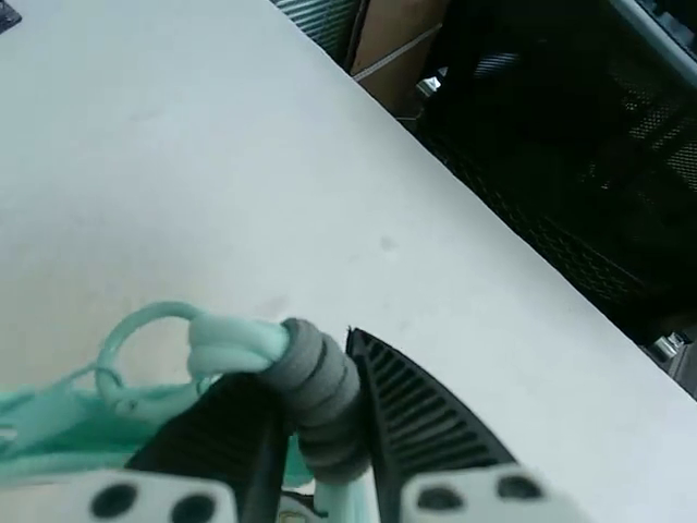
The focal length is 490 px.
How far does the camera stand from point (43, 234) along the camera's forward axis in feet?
1.07

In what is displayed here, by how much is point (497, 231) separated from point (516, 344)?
0.371 feet

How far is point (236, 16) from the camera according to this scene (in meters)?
0.49

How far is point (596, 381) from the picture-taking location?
416mm

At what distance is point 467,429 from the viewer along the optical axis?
0.09 m

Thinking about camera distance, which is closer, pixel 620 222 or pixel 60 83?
pixel 60 83

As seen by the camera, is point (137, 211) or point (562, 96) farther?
point (562, 96)

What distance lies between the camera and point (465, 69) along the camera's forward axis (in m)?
0.54

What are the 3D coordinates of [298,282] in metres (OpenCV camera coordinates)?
(-0.046, 0.016, 0.370)

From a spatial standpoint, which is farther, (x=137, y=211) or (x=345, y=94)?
(x=345, y=94)

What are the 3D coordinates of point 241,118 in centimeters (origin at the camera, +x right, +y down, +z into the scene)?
(-10.3, -12.6, 43.1)

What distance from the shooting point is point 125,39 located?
43.1 cm

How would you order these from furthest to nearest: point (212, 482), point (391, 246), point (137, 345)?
1. point (391, 246)
2. point (137, 345)
3. point (212, 482)

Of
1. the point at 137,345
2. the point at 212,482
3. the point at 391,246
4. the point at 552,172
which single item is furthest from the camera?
the point at 552,172

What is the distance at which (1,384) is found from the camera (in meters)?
0.28

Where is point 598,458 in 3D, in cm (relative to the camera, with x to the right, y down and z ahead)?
(18.4, 15.1, 38.0)

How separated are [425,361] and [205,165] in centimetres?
23.3

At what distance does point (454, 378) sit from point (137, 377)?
0.22m

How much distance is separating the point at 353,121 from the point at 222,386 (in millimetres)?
404

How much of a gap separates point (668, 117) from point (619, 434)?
258mm

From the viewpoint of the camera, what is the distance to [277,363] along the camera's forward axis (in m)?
0.10

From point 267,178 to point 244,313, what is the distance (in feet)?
0.41

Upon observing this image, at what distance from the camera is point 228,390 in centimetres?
10.4
